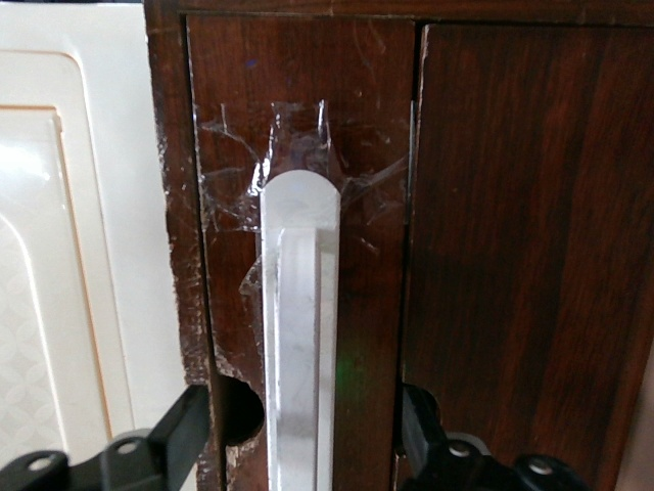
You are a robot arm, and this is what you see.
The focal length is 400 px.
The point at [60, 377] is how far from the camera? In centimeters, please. 18.2 centimeters
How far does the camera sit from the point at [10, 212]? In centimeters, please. 16.0 centimeters
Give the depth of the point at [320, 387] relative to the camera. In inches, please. 5.9 inches
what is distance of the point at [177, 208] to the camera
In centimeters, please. 15.1 centimeters
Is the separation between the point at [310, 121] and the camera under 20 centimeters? yes
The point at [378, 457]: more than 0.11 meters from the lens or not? yes
